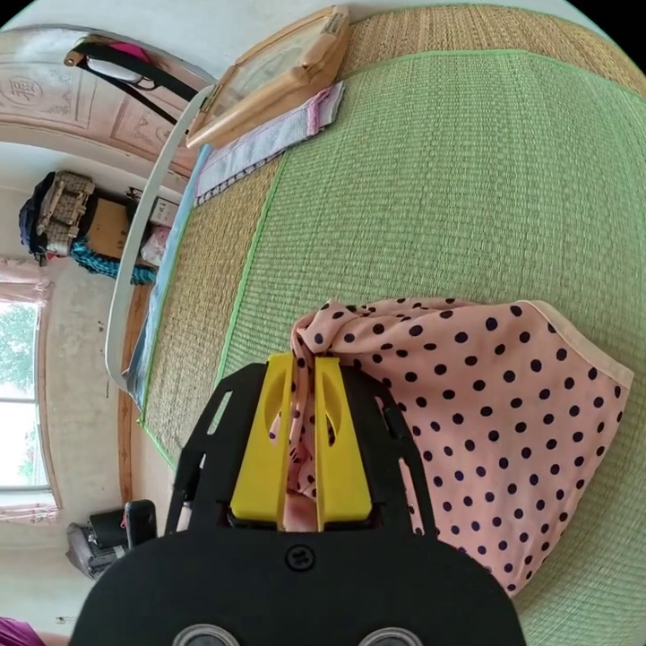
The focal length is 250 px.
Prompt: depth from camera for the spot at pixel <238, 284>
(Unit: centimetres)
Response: 35.1cm

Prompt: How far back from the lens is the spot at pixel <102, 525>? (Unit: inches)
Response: 61.8in

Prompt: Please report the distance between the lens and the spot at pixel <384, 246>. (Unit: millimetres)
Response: 233mm

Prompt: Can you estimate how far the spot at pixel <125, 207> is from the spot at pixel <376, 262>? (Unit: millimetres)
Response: 2106mm

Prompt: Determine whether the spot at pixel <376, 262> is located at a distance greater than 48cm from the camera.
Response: No

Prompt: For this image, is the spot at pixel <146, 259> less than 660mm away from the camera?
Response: No

